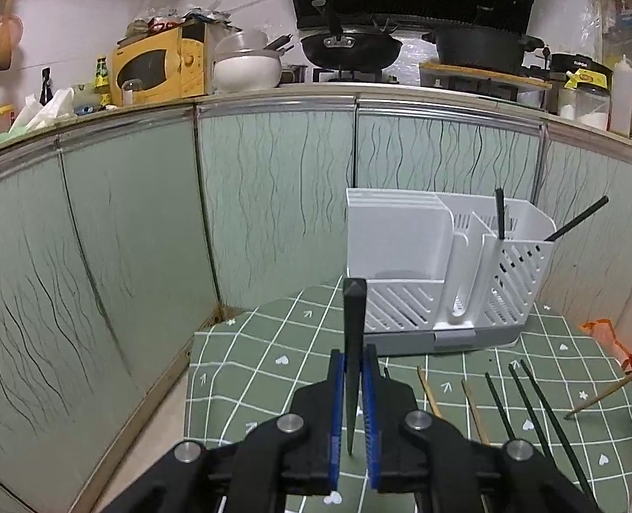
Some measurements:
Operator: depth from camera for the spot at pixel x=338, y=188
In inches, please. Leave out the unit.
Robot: 31.8
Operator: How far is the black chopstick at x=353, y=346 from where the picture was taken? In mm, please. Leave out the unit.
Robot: 109
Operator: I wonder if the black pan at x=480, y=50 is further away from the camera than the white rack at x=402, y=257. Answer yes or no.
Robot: yes
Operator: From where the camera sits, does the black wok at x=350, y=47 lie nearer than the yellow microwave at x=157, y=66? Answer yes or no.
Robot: yes
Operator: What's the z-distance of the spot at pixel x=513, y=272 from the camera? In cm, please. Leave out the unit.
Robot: 32.1
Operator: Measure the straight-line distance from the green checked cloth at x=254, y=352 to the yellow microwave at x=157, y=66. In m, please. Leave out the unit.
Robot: 1.093
